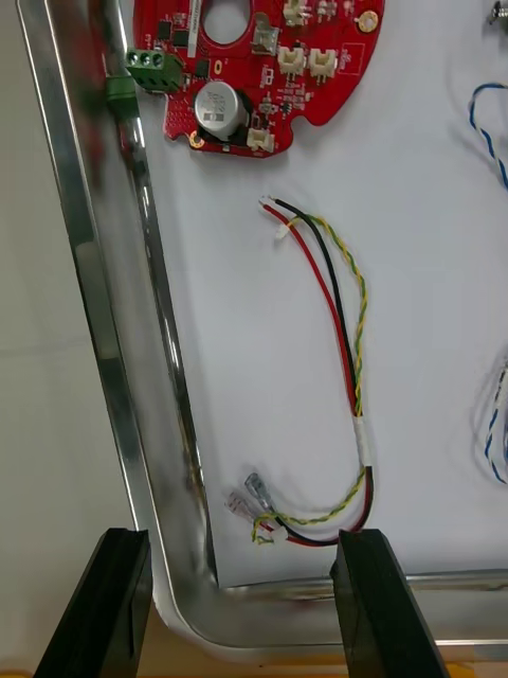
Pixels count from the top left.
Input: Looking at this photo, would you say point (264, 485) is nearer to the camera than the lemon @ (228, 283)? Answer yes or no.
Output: I can't tell, because I don't see any lemon.
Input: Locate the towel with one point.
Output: I'd need a view that shows the towel, and this one doesn't.
Input: Calculate the distance from point (102, 440) to point (286, 218). Give it in mm. Roughly is fine. Tell me briefly.
Output: ~135 millimetres
Input: Where in the image do you see the round red circuit board, and how far from the camera (in mm)?
Output: (318, 86), 143 millimetres
